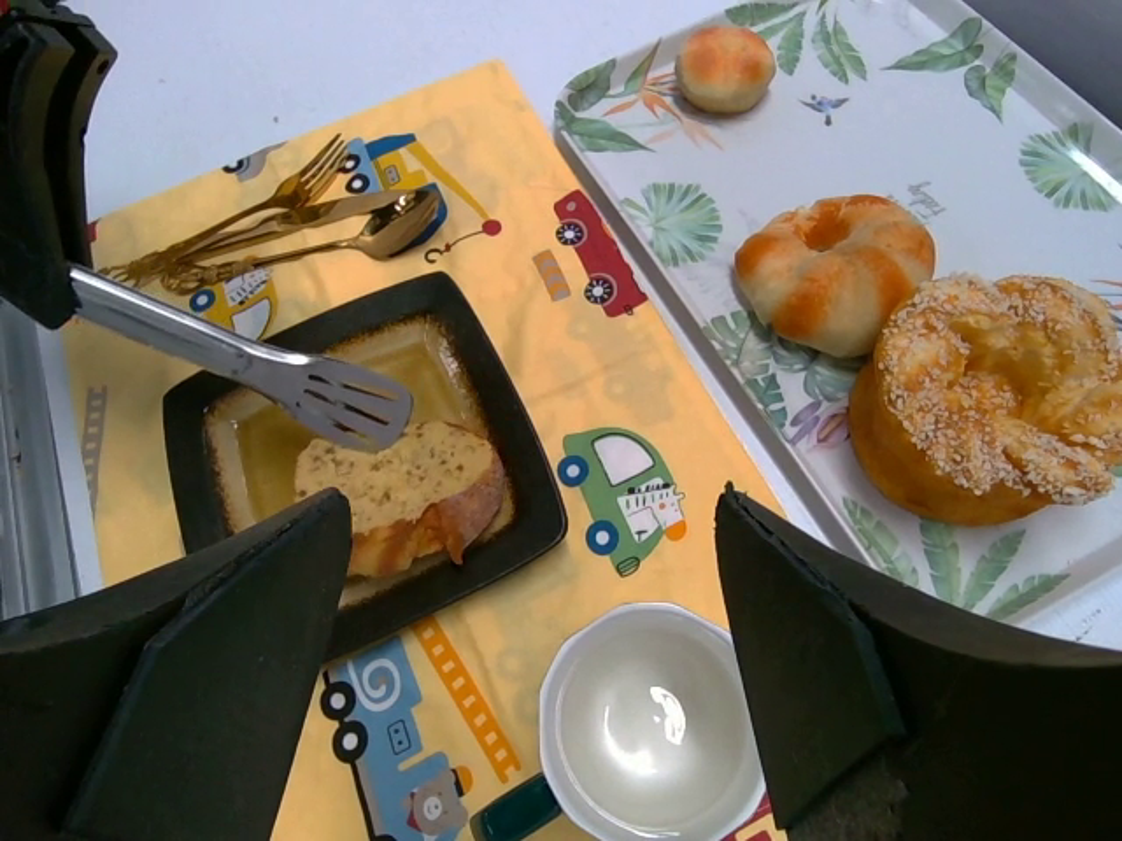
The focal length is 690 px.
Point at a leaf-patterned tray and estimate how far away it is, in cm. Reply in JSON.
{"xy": [901, 100], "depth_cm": 47.7}
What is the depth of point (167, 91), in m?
0.558
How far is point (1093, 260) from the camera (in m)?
0.415
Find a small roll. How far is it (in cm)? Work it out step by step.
Position in the image: (726, 65)
Edge pixels: (675, 70), (774, 70)
Size in pixels = 774 - 675 = 99 px
Physical size ~ 6.6 cm
Depth = focal length * physical size / size in pixels = 690 * 6.6 / 99 = 46.0 cm
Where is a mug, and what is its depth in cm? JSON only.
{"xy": [688, 775], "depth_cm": 24.0}
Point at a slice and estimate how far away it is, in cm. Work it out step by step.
Position in the image: (426, 494)
Edge pixels: (394, 446), (411, 560)
Size in pixels = sqrt((411 - 394)**2 + (560 - 446)**2) = 115 px
Physical size ~ 6.1 cm
Depth = focal length * physical size / size in pixels = 690 * 6.1 / 115 = 36.6 cm
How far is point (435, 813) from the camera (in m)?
0.332
